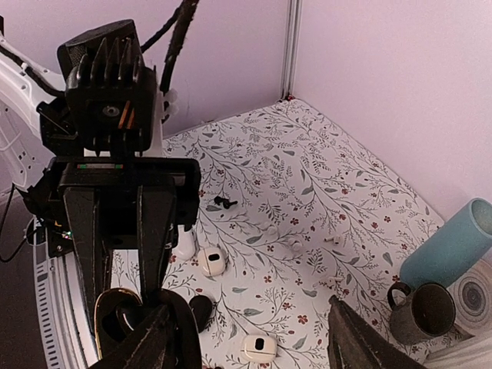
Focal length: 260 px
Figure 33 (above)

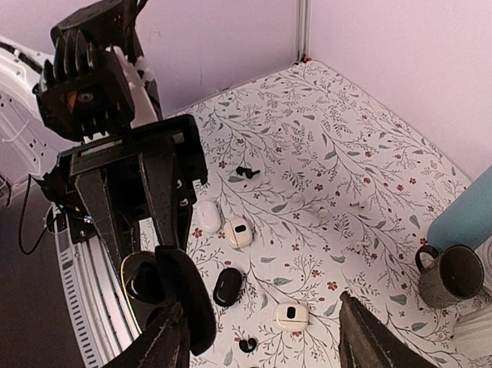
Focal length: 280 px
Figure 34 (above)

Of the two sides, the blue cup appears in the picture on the right.
